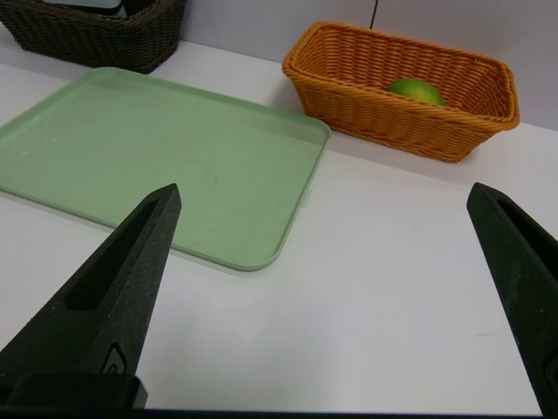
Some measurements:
the surface at (213, 177) distance to camera (inches): 17.7
the surface at (254, 169) distance to camera (inches): 18.2
the surface at (43, 157) distance to camera (inches): 17.8
the surface at (168, 72) distance to camera (inches): 24.2
the surface at (318, 164) distance to camera (inches): 18.6
the surface at (462, 376) distance to camera (inches): 12.0
the surface at (308, 58) camera distance (inches): 21.7
